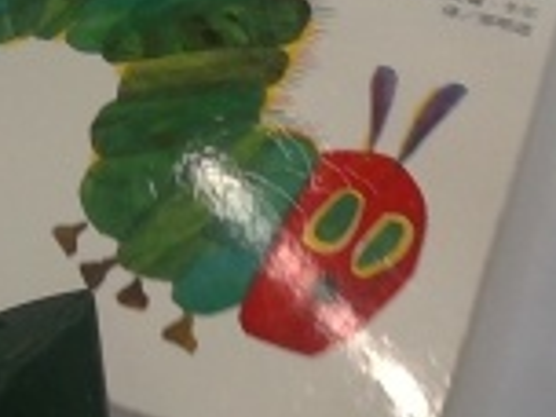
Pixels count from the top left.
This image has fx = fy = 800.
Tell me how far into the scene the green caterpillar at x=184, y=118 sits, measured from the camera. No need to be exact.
0.17 m.

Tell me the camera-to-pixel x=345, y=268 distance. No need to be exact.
0.14 m.

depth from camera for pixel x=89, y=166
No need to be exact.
0.16 m.

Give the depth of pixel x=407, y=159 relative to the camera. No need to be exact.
0.15 m.

